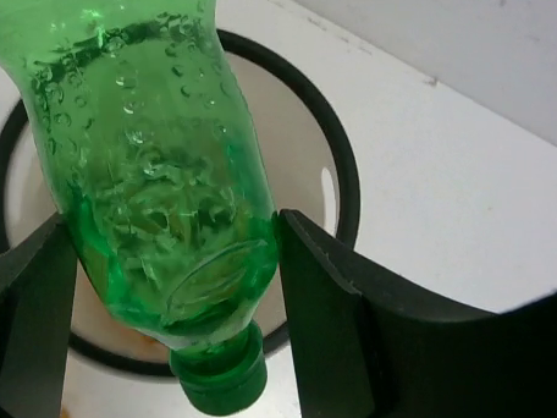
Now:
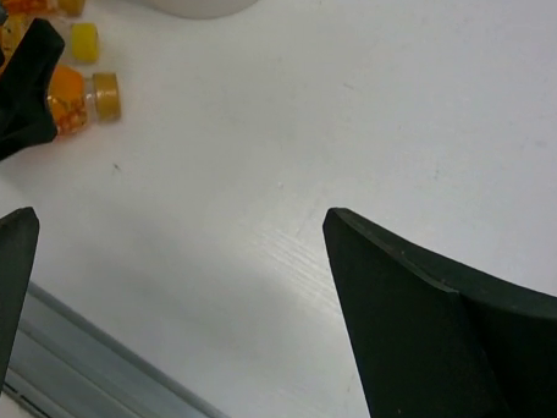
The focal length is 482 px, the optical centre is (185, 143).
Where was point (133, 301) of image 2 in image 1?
out of view
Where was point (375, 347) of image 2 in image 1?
on the gripper
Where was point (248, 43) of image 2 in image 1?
hidden
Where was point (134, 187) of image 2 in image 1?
out of view
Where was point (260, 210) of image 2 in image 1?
out of view
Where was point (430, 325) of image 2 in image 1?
on the gripper
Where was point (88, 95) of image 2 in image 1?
out of view
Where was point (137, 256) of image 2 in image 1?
out of view
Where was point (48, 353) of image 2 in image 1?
out of view
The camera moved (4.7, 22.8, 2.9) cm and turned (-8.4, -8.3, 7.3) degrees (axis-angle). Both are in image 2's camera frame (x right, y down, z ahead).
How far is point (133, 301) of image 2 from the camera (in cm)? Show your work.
In image 1: out of view, so can't triangulate
Depth by eye ≈ 37.7 cm
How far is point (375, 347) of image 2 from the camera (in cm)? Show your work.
In image 1: it moves with the camera, so can't triangulate
Depth by eye ≈ 11.1 cm
